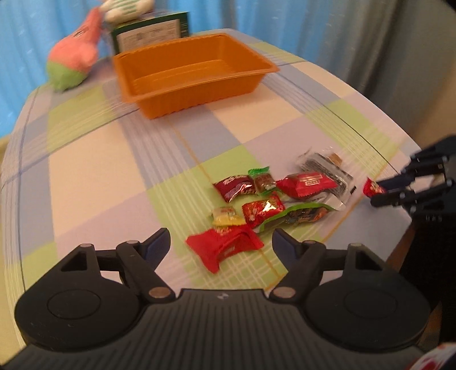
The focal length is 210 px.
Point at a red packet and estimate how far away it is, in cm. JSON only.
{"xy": [221, 243], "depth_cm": 19.0}
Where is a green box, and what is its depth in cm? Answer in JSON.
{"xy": [154, 27], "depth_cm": 39.0}
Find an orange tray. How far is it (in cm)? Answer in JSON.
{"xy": [181, 73], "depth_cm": 42.0}
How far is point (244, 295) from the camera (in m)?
0.059
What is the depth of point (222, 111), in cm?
34.9
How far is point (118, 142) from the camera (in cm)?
30.1
